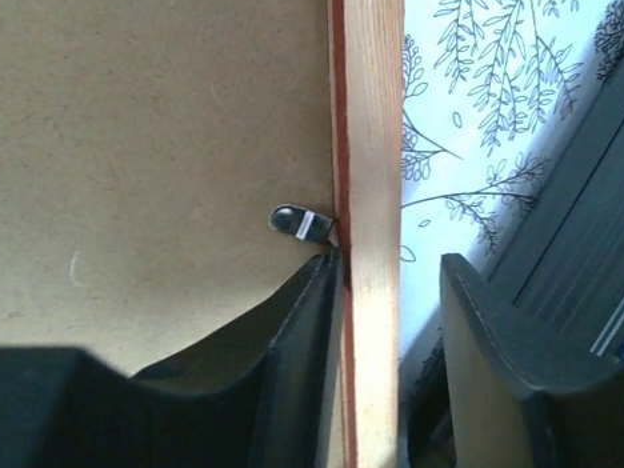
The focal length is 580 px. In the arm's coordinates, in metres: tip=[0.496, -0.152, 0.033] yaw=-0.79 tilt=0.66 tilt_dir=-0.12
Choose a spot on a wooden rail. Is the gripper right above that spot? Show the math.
Wooden rail: pixel (374, 60)
Spot straight below the gripper: (387, 257)
Offset right in the image ≈ -0.002 m
Offset up in the image ≈ 0.052 m
Image right, in the arm's axes = (cos(yaw), sin(yaw)) = (cos(-0.79), sin(-0.79)) = (0.704, -0.710)
Image up, in the arm's axes = (-sin(yaw), cos(yaw)) = (0.710, 0.704)
Move = offset right * image right + offset up * image up = -0.002 * (0.704, -0.710) + 0.052 * (0.710, 0.704) = (0.036, 0.038) m
Target = tip + move = (0.496, -0.152) + (0.036, 0.038) = (0.532, -0.114) m
Distance to move = sqrt(0.036^2 + 0.038^2) = 0.052 m
Lined up (within 0.02 m)? 0.052 >= 0.02, so no
